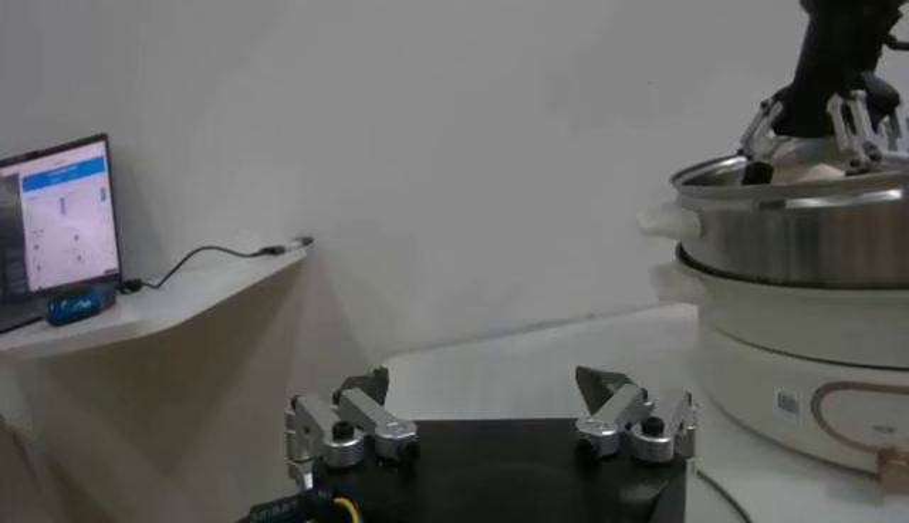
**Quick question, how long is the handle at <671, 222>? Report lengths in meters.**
about 0.054 m

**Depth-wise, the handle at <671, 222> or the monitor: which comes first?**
the handle

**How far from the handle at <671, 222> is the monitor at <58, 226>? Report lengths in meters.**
about 0.891 m

